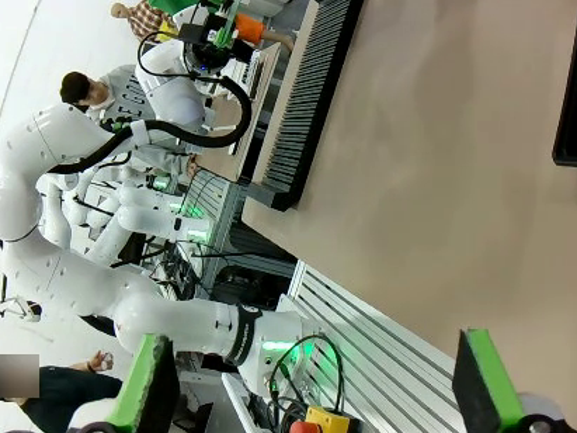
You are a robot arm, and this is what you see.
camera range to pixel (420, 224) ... 56 centimeters
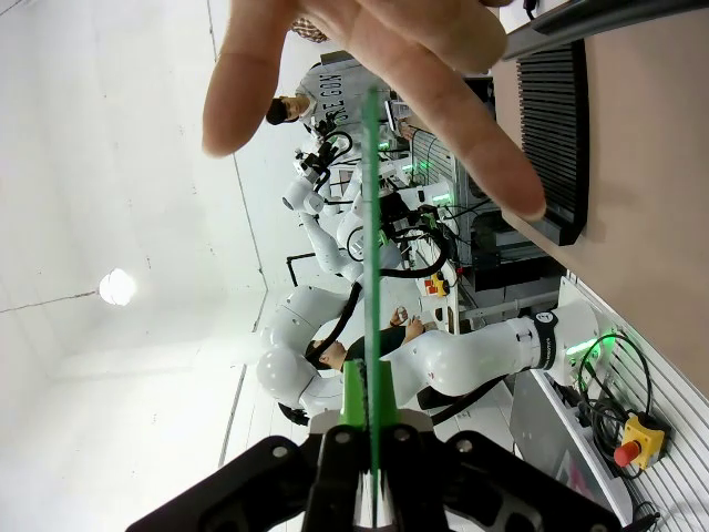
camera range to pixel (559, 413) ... 85 centimeters
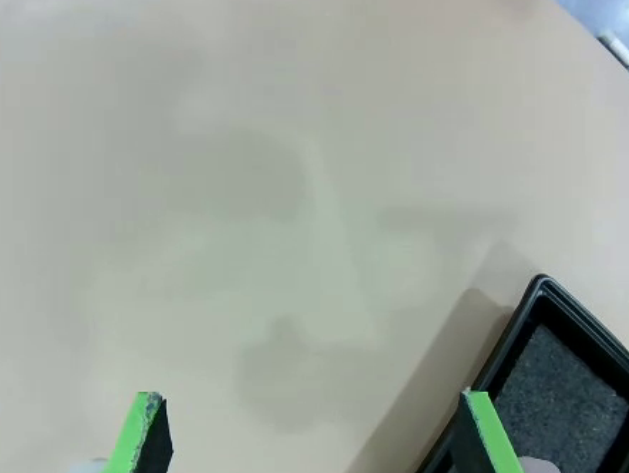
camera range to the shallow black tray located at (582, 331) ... 27 centimeters
